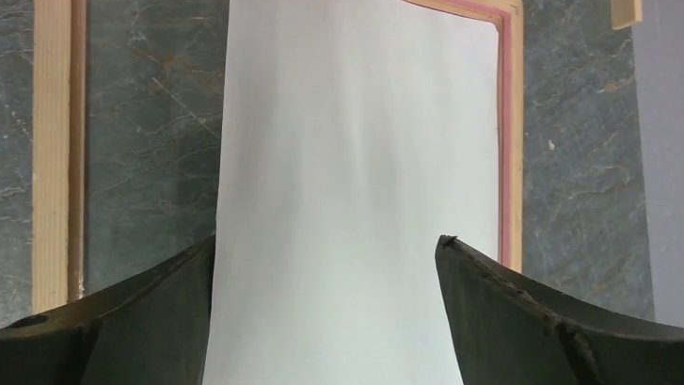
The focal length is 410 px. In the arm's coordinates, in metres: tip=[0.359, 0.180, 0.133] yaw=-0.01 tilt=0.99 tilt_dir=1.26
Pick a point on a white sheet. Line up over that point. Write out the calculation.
White sheet: pixel (360, 136)
Spot straight below the gripper: (252, 233)
Offset right in the image ~ 0.078 m
Offset up in the image ~ 0.068 m
Image right, in the arm's axes = (cos(yaw), sin(yaw)) = (cos(-0.01), sin(-0.01)) = (1.000, -0.010)
Image up, in the arm's axes = (-sin(yaw), cos(yaw)) = (0.010, 1.000)
Move = offset right * image right + offset up * image up = 0.078 * (1.000, -0.010) + 0.068 * (0.010, 1.000) = (0.079, 0.067) m
Target = tip + move = (0.359, 0.180) + (0.079, 0.067) = (0.438, 0.247) m
Distance to move = sqrt(0.079**2 + 0.067**2) = 0.104 m
Lined up to begin with (within 0.02 m)? 0.104 >= 0.02, so no
